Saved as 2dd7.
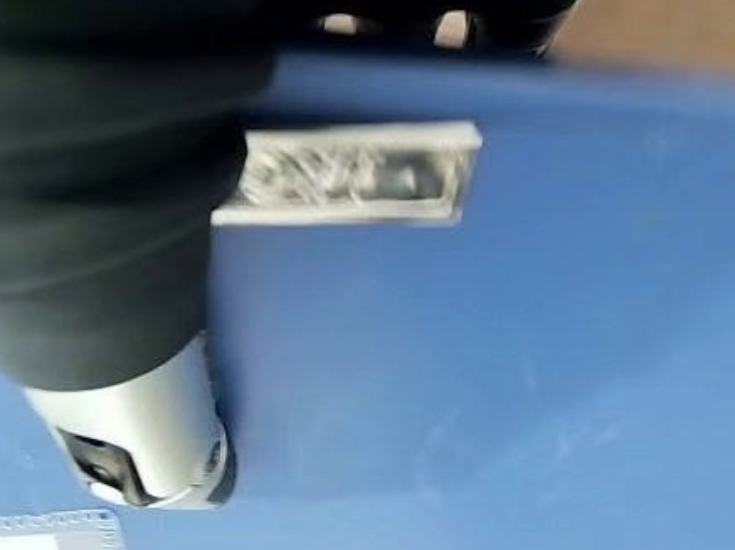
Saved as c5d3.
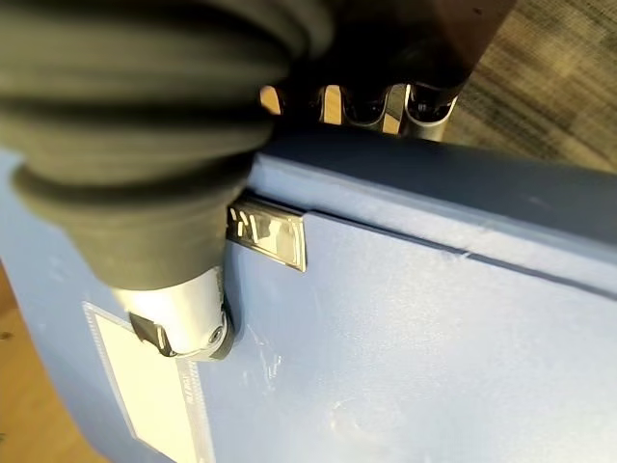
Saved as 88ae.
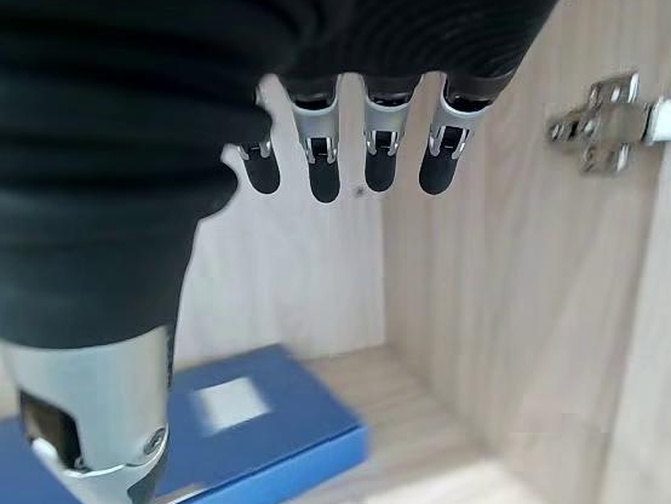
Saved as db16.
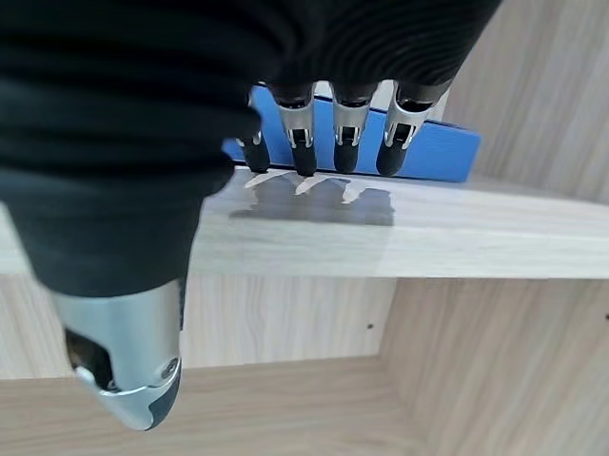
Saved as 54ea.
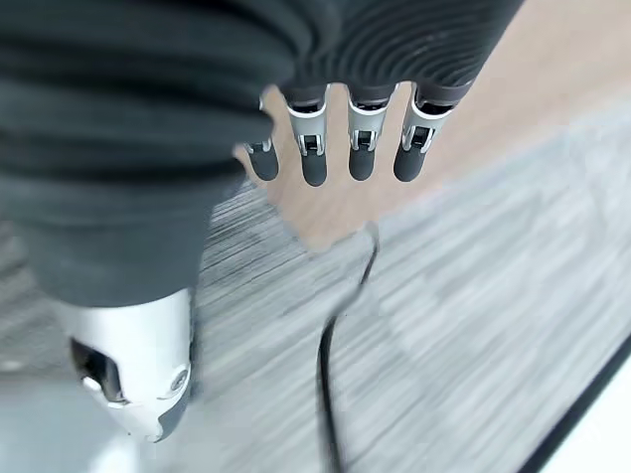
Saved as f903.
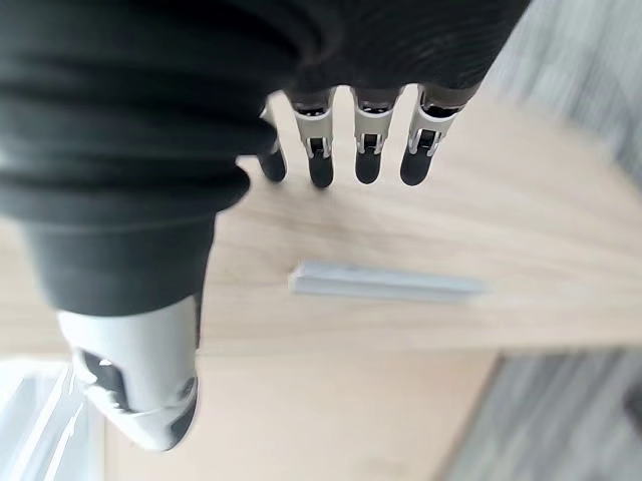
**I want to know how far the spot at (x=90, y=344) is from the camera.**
Looks like 8.6 centimetres.

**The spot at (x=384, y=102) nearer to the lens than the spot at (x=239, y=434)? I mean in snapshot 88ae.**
yes

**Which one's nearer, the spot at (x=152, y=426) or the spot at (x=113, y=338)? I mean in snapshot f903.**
Should be the spot at (x=113, y=338).

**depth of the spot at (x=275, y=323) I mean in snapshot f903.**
Looks like 11.3 centimetres.

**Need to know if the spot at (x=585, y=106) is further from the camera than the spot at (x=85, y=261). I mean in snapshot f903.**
yes

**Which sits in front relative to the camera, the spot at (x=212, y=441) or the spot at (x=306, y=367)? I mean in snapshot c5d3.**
Should be the spot at (x=306, y=367).

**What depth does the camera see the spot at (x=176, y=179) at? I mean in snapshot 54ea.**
The camera is 5.8 centimetres from the spot at (x=176, y=179).

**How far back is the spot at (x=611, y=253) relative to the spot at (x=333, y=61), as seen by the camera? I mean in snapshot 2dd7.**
Something like 2.4 centimetres.

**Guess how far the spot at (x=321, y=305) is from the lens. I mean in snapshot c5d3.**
Approximately 8.4 centimetres.

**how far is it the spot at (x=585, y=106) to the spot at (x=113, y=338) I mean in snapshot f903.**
Just about 92.5 centimetres.

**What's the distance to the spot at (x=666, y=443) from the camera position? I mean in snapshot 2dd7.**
About 12.7 centimetres.

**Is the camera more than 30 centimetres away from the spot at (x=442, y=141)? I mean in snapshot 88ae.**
no

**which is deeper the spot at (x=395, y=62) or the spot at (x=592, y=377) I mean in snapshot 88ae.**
The spot at (x=592, y=377) is deeper.

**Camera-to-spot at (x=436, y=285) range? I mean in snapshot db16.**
Depth: 39.0 centimetres.

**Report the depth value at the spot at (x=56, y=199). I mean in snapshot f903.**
Its depth is about 6.5 centimetres.

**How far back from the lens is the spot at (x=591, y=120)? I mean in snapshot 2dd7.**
Roughly 9.4 centimetres from the viewpoint.

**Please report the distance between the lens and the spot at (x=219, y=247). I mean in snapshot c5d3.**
8.1 centimetres or so.

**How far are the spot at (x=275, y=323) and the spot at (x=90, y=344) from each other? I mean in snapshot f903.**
Somewhere around 5.5 centimetres.

